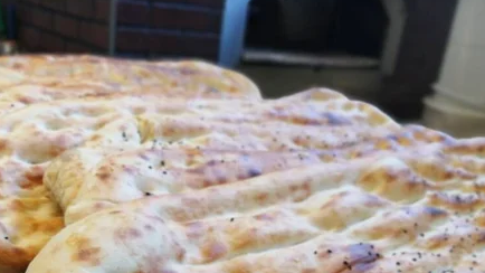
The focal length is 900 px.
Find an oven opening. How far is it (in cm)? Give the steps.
Pixel: (316, 18)
Edges: (248, 19), (387, 18)
Size in pixels = √((387 - 248)² + (19 - 18)²) = 139 px
Actual size ≈ 50.0 cm
Depth = focal length · actual size / size in pixels = 900 · 50.0 / 139 = 323.7 cm
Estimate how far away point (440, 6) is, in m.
2.55
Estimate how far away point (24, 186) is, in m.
1.68
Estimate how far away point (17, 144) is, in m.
1.71
